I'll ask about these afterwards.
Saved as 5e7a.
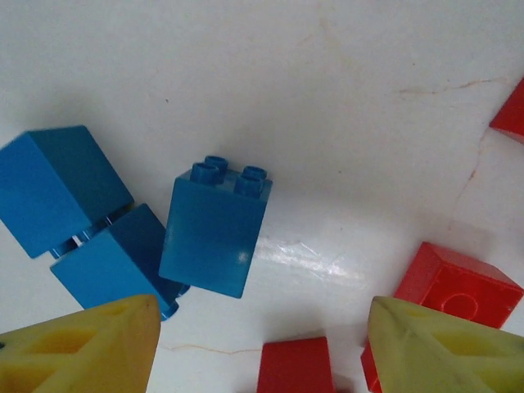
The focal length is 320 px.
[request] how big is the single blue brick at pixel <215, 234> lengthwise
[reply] It measures roughly 5.0 centimetres.
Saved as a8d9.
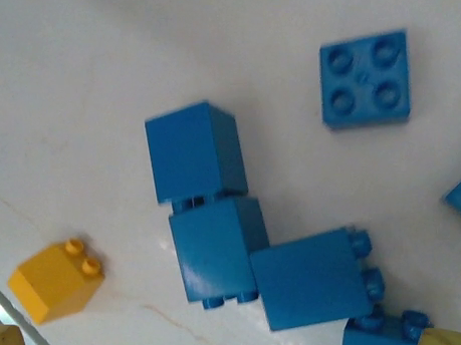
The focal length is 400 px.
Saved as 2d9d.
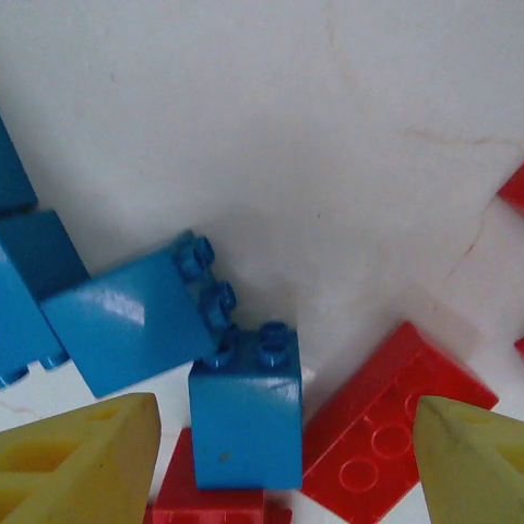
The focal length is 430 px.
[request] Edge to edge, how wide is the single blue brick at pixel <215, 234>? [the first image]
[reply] Approximately 3.2 centimetres.
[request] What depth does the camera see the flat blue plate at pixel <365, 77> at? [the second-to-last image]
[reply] The camera is 14.9 centimetres from the flat blue plate at pixel <365, 77>.
